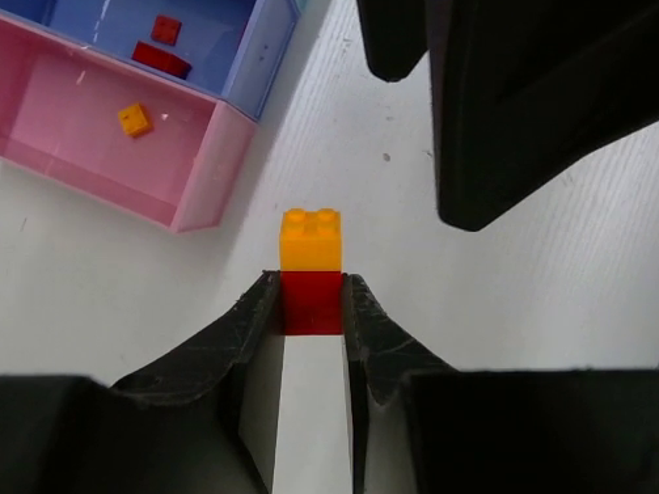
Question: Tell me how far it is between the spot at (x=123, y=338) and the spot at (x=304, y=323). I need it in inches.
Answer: 10.1 inches

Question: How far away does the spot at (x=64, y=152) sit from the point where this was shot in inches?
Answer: 13.5 inches

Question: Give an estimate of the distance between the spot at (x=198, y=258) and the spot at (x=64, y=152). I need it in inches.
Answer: 4.6 inches

